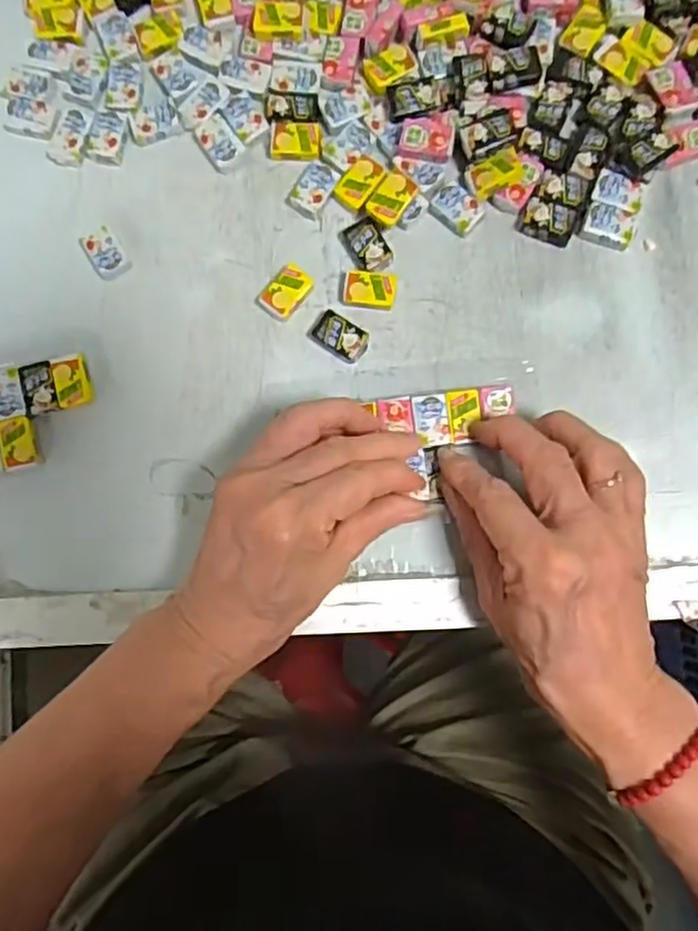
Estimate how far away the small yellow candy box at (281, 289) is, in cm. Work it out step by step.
Endpoints: (303, 271), (268, 313)
Physical size ≈ 2.7 cm
Size in the image = √((303 - 268)² + (313 - 271)²) = 55 px
Focal length ≈ 670 px
Depth = focal length · physical size / size in the image = 670 · 2.7 / 55 = 32.9 cm
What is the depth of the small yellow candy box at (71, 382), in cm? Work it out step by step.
Endpoints: (66, 356), (78, 407)
Physical size ≈ 2.6 cm
Size in the image = √((78 - 66)² + (407 - 356)²) = 52 px
Depth = focal length · physical size / size in the image = 670 · 2.6 / 52 = 33.5 cm
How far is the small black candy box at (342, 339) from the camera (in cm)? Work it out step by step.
Endpoints: (316, 320), (365, 352)
Physical size ≈ 3.0 cm
Size in the image = √((365 - 316)² + (352 - 320)²) = 59 px
Depth = focal length · physical size / size in the image = 670 · 3.0 / 59 = 34.1 cm
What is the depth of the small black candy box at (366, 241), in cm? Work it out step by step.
Endpoints: (352, 223), (383, 270)
Physical size ≈ 2.8 cm
Size in the image = √((383 - 352)² + (270 - 223)²) = 56 px
Depth = focal length · physical size / size in the image = 670 · 2.8 / 56 = 33.5 cm
